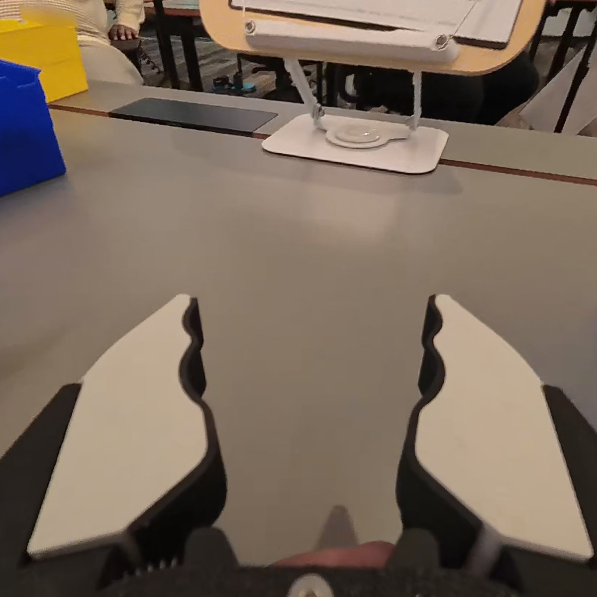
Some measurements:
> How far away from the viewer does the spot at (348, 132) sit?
55.6 cm, roughly.
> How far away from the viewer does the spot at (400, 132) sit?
56.4 cm, roughly.
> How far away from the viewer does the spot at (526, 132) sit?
57.8 cm, roughly.
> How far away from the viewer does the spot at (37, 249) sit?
36.3 cm, roughly.
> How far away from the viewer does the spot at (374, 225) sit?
38.6 cm, roughly.
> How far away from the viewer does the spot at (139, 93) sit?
76.2 cm, roughly.
